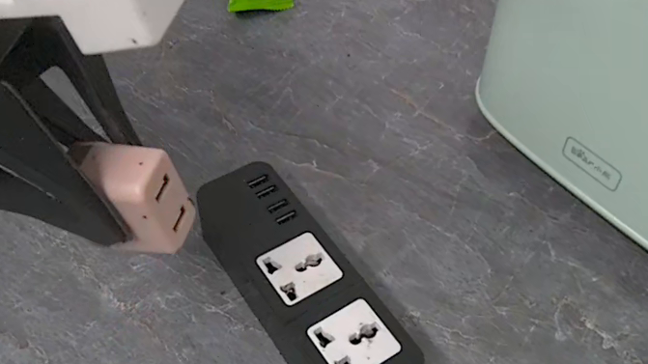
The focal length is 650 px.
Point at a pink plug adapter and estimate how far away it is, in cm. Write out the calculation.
Pixel: (134, 178)
Opposite edges: (111, 205), (176, 172)
Span in pixels = √((176 - 111)² + (205 - 172)²) = 73 px
True span ≈ 2.9 cm
Depth = focal length × true span / span in pixels = 650 × 2.9 / 73 = 25.8 cm
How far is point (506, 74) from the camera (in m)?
0.401
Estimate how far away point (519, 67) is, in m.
0.387
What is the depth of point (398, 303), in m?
0.362
